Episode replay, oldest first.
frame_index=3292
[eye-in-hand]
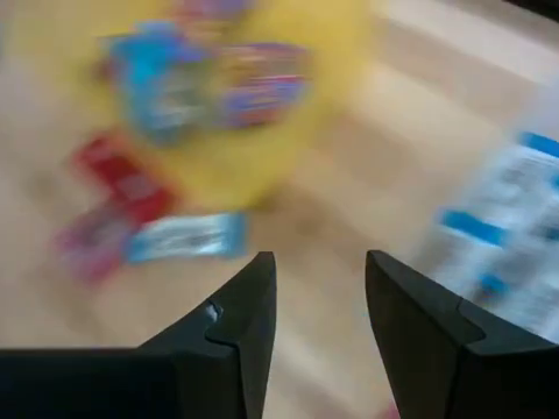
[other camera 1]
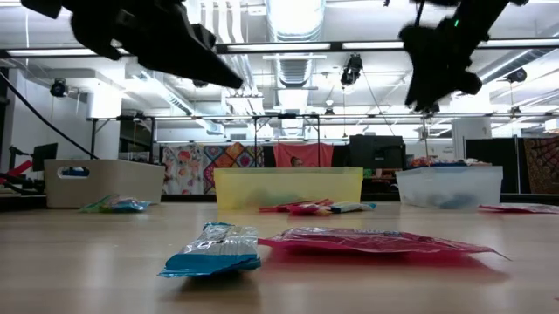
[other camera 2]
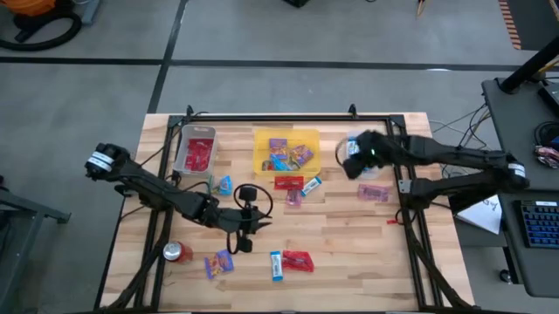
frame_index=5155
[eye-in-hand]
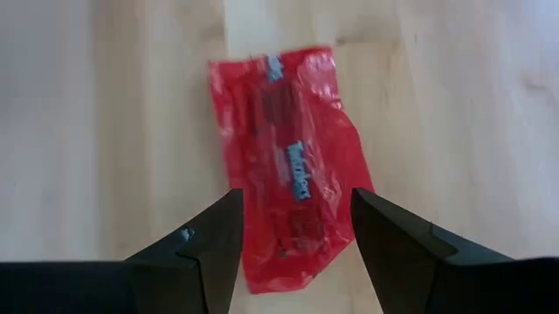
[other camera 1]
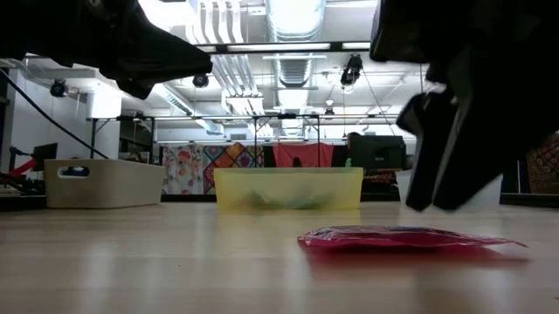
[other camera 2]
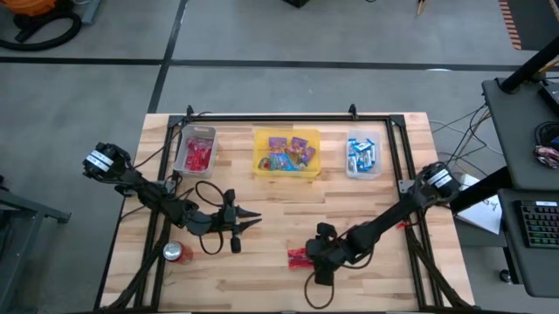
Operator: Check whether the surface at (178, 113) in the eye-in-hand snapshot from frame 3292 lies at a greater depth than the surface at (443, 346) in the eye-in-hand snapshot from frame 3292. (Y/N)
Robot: Y
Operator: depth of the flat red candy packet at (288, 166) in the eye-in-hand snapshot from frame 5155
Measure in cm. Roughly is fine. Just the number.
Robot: 13
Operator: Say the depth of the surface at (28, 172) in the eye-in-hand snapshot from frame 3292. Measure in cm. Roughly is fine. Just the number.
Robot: 35
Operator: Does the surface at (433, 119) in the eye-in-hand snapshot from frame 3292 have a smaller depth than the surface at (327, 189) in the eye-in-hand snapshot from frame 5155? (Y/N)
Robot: N
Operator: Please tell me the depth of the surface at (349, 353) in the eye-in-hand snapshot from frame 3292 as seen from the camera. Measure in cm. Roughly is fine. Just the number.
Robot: 25
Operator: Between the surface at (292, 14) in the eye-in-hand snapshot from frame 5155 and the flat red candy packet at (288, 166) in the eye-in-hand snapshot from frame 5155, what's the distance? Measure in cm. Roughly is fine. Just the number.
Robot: 8
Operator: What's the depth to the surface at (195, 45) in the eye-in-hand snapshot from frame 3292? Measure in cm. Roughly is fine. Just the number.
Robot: 32
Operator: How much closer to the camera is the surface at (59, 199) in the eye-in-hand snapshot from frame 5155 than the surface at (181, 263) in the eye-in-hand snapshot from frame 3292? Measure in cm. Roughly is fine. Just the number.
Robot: 15
